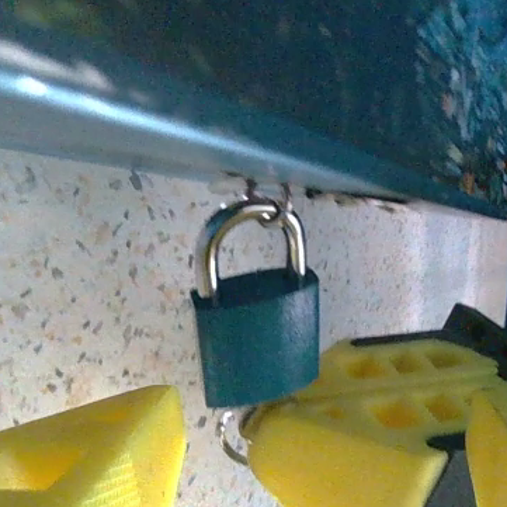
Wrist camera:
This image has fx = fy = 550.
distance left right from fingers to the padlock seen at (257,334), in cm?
left 1.3 cm
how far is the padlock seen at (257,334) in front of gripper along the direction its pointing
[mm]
14 mm
